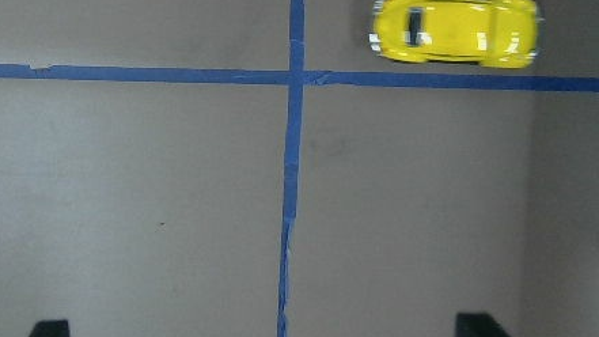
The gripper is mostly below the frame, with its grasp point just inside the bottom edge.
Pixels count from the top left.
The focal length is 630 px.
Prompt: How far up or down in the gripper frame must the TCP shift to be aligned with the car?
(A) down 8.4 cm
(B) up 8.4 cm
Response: (B) up 8.4 cm

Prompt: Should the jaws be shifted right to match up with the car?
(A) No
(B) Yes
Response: (B) Yes

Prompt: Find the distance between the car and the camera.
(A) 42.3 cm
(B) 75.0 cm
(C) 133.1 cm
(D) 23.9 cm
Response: (A) 42.3 cm

